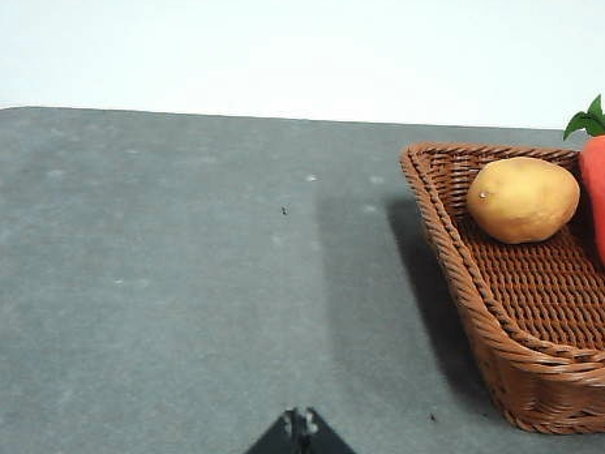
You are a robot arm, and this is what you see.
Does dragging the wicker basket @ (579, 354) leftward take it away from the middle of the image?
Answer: no
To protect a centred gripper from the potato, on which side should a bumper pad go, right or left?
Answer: right
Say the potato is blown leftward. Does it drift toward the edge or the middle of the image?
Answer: the middle
